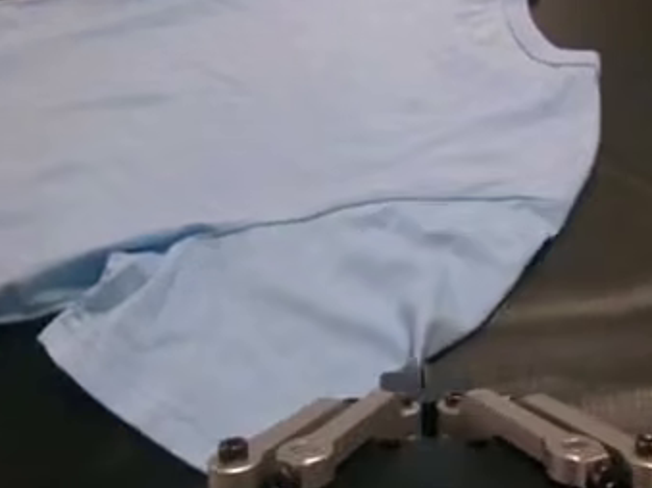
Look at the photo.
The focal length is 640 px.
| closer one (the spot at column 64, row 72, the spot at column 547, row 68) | the spot at column 547, row 68 |
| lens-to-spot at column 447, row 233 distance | 11in |
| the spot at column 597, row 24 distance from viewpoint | 16in |
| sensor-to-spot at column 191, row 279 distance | 11in |
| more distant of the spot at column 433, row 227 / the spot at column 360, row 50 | the spot at column 360, row 50 |
